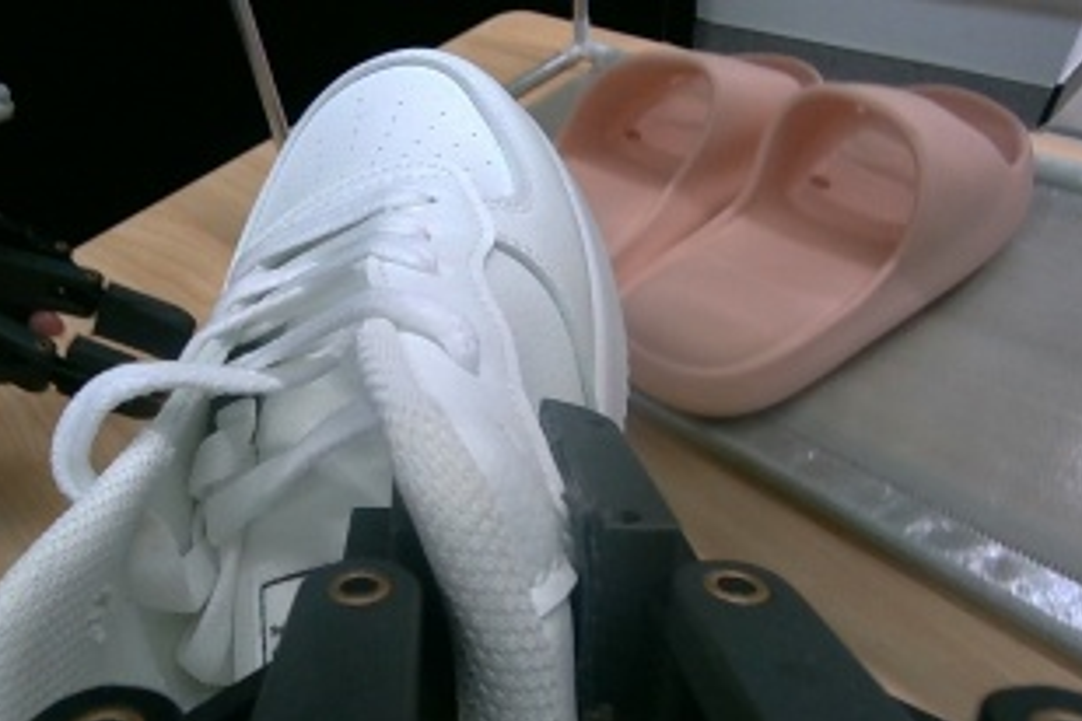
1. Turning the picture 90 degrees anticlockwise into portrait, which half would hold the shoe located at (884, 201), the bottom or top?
Top.
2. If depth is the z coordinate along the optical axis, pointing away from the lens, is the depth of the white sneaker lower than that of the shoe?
Yes.
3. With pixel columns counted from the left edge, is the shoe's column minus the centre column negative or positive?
Positive.
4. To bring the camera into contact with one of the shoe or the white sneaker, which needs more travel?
The shoe.
